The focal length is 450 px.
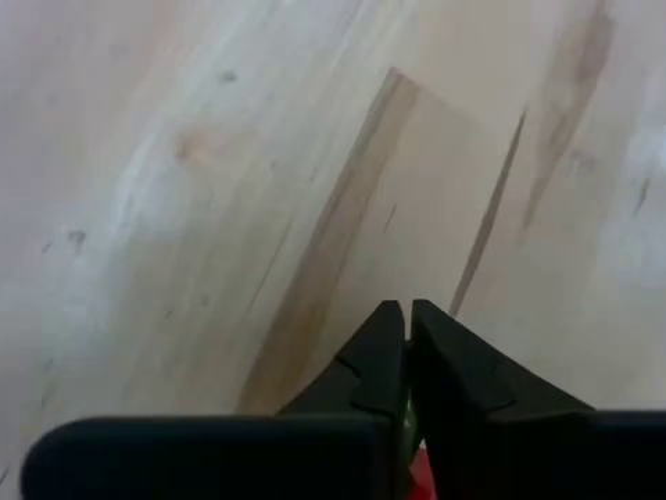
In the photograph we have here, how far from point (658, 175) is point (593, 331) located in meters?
0.063

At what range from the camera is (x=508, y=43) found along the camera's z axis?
0.439 ft

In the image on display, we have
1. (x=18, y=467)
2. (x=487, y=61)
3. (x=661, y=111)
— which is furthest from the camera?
(x=661, y=111)

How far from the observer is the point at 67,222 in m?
0.097

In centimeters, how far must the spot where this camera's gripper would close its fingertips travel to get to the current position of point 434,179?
4.1

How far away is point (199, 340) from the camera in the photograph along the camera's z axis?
0.104 m

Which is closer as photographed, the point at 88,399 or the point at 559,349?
the point at 88,399

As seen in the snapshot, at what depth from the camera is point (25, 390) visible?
0.307 feet

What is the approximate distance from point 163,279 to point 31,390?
1.26 inches

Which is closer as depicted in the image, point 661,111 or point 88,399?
point 88,399

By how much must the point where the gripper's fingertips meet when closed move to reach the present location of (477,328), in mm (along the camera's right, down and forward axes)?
(21, 4, 17)

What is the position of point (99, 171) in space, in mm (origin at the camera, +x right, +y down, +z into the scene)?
(-49, -17, 99)

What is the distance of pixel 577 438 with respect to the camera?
35mm

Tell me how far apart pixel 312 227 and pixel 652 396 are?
0.427 feet

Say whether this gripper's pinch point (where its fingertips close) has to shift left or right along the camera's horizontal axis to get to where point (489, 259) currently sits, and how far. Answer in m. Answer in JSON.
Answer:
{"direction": "right", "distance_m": 0.025}

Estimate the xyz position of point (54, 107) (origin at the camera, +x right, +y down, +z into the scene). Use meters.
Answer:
(-0.057, -0.029, 0.098)

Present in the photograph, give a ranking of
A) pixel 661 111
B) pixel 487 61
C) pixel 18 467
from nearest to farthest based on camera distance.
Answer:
1. pixel 18 467
2. pixel 487 61
3. pixel 661 111

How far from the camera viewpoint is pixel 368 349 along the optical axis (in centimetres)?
7.8

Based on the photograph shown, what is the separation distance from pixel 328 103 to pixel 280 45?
0.059ft

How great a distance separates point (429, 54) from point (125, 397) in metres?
0.114

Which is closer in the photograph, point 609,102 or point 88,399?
point 88,399

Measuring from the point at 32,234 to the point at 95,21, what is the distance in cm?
4.7

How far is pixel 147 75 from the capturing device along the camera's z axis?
103mm

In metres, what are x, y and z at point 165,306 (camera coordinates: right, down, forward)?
(-0.036, 0.012, 0.102)

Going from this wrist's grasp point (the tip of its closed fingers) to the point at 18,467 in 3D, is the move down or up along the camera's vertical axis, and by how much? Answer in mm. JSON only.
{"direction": "down", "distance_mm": 24}

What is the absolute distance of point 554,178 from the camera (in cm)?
13.6

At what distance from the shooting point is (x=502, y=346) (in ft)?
0.418
